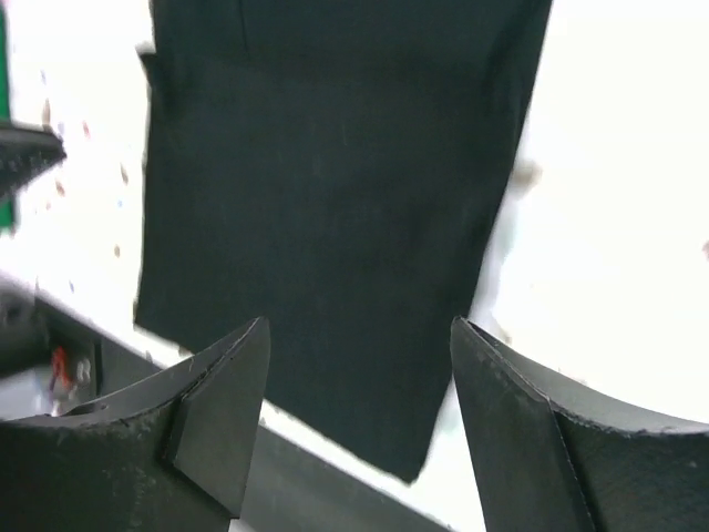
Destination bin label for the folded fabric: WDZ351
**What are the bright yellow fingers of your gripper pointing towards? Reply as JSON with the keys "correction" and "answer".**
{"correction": "The gripper fingers are dark grey or black, not bright yellow.", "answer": "a dark piece of cloth"}

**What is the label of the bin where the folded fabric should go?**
WDZ351

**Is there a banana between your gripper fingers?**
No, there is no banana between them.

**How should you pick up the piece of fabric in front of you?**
Pinch an edge or corner gently.

**Let me check the distance from the dark cloth at (332, 166) to point (86, 145). [millimetres]**
265

